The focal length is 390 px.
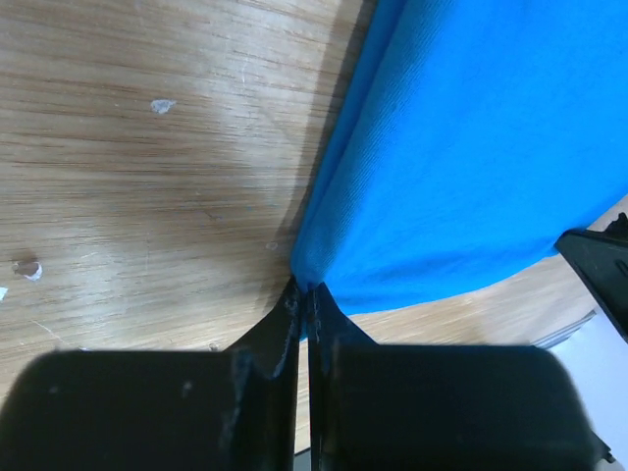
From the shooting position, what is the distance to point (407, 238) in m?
0.15

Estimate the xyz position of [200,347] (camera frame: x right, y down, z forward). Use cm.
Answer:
(-4.4, 4.3, 14.9)

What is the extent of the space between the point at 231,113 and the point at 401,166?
57 millimetres

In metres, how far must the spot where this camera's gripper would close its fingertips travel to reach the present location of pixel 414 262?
0.05

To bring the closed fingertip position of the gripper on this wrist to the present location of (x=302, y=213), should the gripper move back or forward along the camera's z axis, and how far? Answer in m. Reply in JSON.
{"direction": "back", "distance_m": 0.025}

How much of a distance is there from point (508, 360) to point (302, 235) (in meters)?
0.10

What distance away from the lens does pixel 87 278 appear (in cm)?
10.0

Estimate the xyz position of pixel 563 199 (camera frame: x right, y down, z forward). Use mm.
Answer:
(136, -21, 209)

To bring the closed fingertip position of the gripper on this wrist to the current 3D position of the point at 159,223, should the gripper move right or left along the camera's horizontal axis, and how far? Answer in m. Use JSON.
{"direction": "left", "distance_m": 0.037}

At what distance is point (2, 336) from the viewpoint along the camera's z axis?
100 mm

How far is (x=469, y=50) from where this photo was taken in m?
0.10

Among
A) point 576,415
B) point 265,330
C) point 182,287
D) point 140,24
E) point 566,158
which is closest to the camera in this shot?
point 576,415

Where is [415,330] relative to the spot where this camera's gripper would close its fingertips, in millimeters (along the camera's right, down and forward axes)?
(72, 45, 114)

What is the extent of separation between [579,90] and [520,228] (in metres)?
0.09

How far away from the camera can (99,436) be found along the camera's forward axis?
29mm

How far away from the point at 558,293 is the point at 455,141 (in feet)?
1.24

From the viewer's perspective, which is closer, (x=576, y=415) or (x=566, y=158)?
(x=576, y=415)

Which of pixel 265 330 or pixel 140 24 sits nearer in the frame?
pixel 140 24

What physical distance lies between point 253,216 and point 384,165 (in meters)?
0.04

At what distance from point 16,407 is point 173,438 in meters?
0.01

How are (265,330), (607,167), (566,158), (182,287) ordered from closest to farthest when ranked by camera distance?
(265,330)
(182,287)
(566,158)
(607,167)

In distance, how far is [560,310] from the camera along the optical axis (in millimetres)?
502

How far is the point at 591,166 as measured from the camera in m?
0.19

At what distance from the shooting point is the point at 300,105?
9.6cm

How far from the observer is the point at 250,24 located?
0.253 ft

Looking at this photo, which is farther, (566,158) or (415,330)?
(415,330)

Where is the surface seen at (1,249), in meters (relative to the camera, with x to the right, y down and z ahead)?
(-0.069, 0.003, 0.084)
